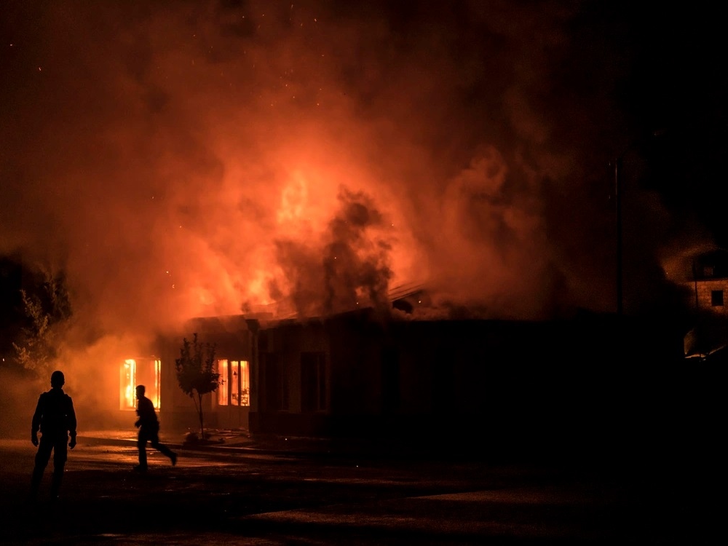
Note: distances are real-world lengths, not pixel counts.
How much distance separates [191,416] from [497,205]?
38.3 feet

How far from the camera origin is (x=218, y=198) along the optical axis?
103 feet

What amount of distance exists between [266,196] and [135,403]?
327 inches

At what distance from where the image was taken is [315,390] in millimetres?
25852

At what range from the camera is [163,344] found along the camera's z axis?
103 feet

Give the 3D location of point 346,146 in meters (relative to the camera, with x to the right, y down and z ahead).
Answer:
(-0.57, -4.20, 31.60)

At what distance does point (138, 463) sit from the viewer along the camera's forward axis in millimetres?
17611

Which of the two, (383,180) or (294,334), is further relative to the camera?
(383,180)

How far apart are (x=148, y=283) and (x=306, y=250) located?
723 centimetres

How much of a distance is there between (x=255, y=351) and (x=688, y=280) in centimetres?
2118

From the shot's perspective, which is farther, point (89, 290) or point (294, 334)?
point (89, 290)

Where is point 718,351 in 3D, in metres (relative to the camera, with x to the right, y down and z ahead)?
(11.54, 2.55, 31.27)

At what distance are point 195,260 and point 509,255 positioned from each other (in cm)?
1050

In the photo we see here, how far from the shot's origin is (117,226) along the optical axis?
31.7 metres

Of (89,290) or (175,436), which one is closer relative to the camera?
(175,436)

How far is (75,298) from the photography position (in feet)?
109

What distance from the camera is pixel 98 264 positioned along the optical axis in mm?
32797

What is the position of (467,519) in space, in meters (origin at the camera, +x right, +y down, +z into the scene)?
(1.13, 2.70, 10.43)

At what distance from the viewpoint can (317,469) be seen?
16705 millimetres

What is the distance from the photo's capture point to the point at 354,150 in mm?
31641

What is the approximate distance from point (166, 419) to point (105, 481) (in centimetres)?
1635
